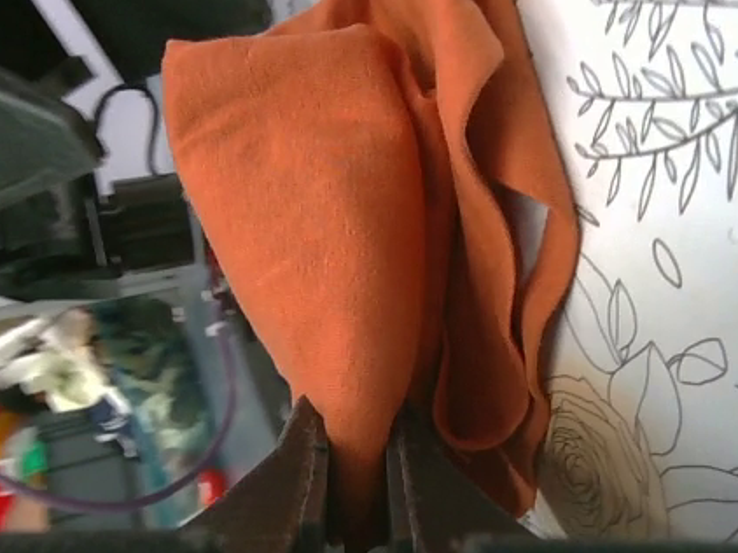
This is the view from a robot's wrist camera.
Where along the depth axis is the spot at (x=584, y=259), counting from the camera? Use centimetres. Number only. 11.4
Where along the depth axis is the spot at (x=502, y=202), counting from the camera? Use centimetres. Number only. 12.9
Where along the depth axis is the spot at (x=460, y=349), counting from the camera? Use centimetres. Number only. 13.6
Where along the depth axis is the spot at (x=67, y=70), counting from the camera? Use centimetres. Number only. 23.5
Where along the depth axis is the spot at (x=287, y=273), counting from the camera? Use centimetres. Number only. 12.6
Where along the depth axis is the spot at (x=588, y=441), counting from the camera? Use centimetres. Number only. 12.0
